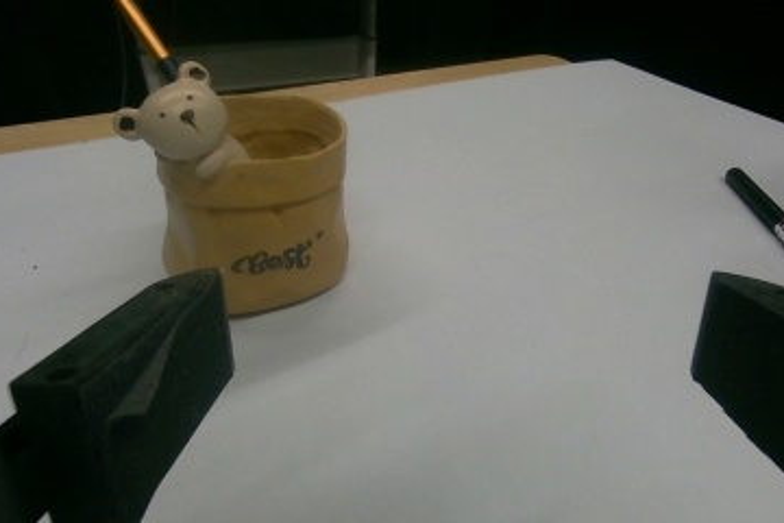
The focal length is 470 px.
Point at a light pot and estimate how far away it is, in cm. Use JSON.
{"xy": [258, 208], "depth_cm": 18.0}
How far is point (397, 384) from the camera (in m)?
0.191
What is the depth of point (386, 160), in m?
0.341
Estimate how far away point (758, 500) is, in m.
0.166
